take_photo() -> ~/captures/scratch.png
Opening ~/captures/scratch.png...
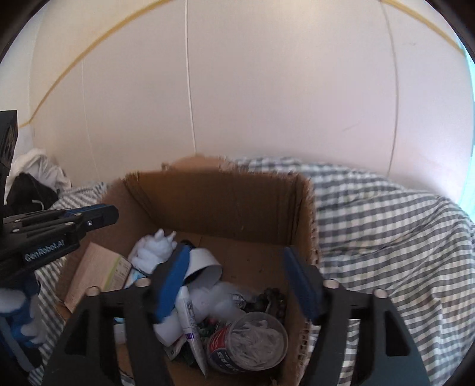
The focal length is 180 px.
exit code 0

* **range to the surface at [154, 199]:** 0.264m
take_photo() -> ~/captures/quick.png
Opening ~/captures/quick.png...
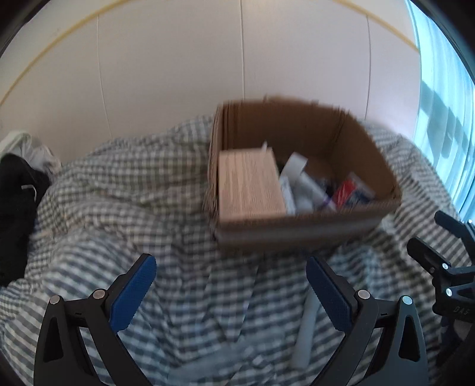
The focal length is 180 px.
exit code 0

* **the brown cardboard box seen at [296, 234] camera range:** 0.207m
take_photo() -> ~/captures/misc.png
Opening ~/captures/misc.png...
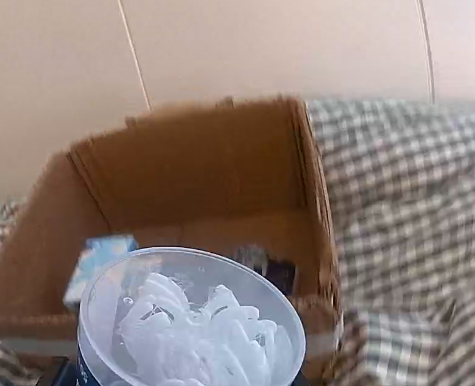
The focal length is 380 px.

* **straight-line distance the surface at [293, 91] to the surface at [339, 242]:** 0.216m
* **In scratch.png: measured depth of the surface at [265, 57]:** 0.236m
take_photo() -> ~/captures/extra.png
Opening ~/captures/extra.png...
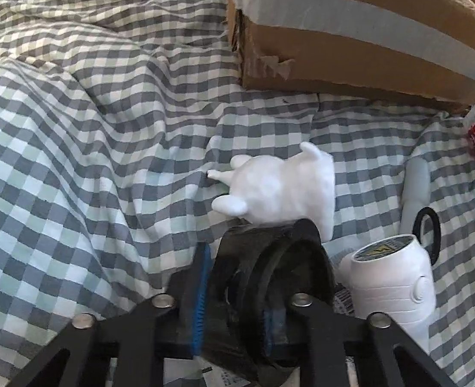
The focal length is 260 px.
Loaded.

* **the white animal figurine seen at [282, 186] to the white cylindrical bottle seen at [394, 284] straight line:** 0.073m
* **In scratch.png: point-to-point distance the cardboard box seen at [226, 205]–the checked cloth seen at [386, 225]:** 0.233m
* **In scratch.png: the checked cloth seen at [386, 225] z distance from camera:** 0.195m
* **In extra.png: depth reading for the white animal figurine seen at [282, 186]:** 0.134m
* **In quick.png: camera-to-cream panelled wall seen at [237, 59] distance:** 0.339m
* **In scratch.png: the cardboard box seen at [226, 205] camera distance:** 0.239m
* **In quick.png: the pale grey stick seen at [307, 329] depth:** 0.183m
